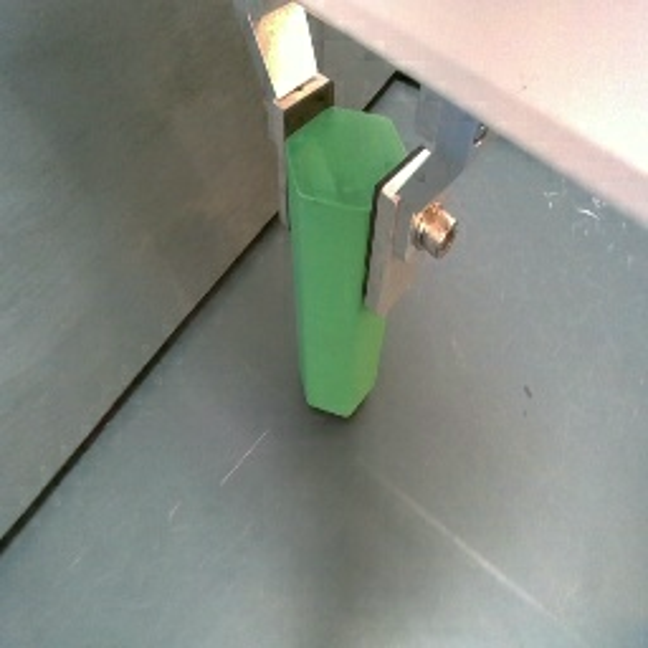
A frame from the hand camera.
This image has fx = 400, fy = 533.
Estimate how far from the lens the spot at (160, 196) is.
approximately 0.222m
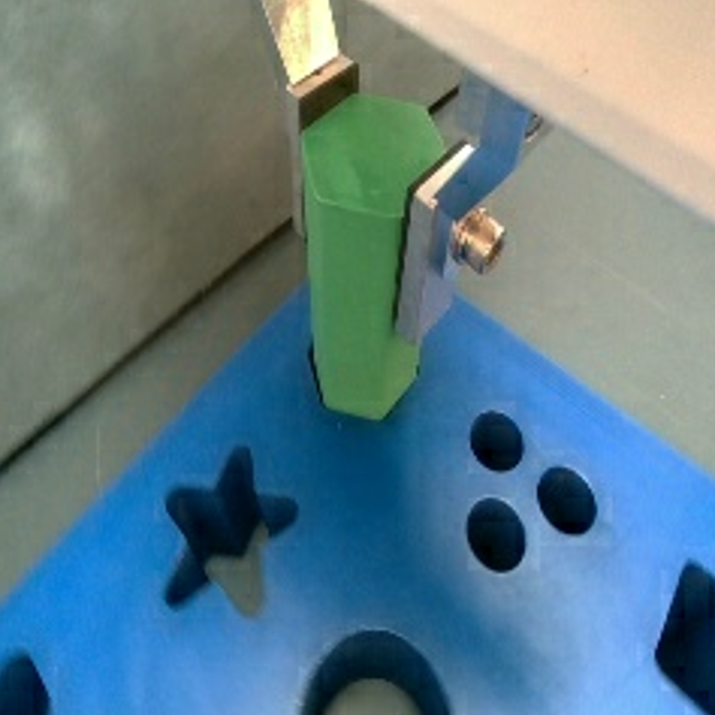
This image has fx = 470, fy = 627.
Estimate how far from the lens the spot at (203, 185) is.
approximately 0.264m
